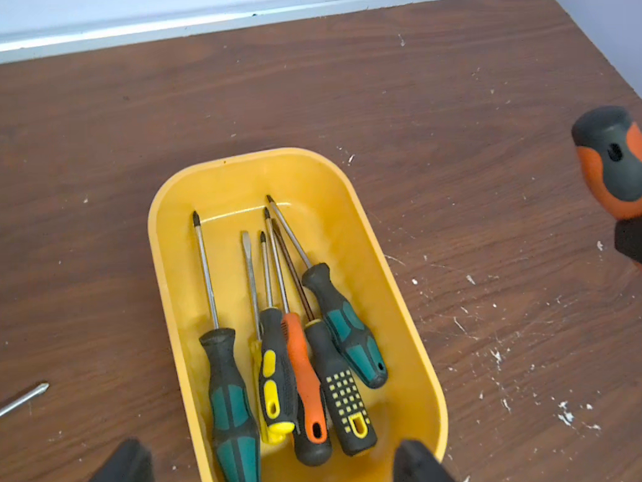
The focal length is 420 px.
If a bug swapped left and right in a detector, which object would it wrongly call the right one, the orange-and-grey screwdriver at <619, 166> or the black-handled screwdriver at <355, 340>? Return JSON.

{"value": "the black-handled screwdriver"}

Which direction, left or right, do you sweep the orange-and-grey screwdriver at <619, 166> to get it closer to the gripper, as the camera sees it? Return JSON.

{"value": "left"}

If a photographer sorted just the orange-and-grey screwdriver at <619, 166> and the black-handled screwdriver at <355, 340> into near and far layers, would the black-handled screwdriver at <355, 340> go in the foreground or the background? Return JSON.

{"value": "the background"}

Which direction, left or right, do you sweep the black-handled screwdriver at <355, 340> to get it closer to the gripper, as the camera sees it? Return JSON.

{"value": "left"}

